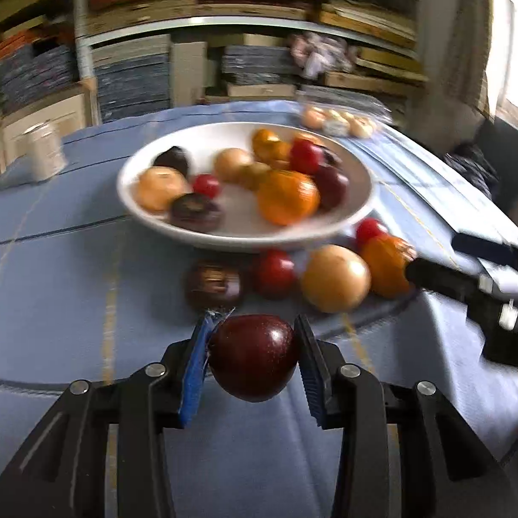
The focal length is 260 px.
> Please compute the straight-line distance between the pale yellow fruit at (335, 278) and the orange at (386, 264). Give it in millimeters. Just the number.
42
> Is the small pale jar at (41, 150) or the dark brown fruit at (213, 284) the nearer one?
dark brown fruit
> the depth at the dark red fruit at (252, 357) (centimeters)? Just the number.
9.7
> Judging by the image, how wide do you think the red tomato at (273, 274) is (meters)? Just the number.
0.030
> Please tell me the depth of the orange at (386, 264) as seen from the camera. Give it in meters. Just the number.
0.161
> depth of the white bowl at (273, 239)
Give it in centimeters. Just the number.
16.3
